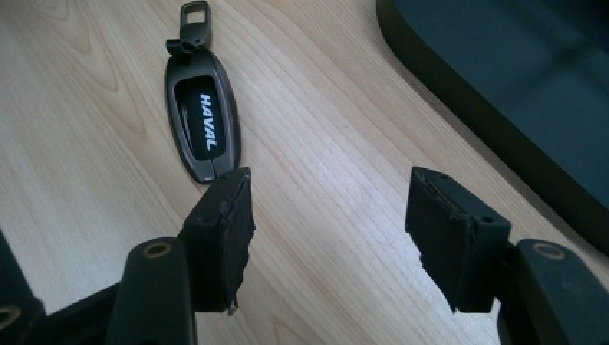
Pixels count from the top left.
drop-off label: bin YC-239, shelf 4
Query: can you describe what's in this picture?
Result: a two-jawed black gripper is open above a light wood-grain surface. a dark key fob with white lettering lies toward the upper left, and part of a dark object with a rounded corner shows at the upper right.
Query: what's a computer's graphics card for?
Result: it handles drawing images and video for the screen, and it can speed up other heavy number crunching too.
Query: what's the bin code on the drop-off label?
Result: YC-239
Query: Could you estimate how far the fob seen at (203, 125) is from the camera (mm)? Roughly is fine. Digits only.
Result: 191
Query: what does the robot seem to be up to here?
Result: it might be getting ready to pick something up, but the gripper is open and empty so it's hard to say for sure.
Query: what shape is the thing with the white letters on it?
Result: a long oval
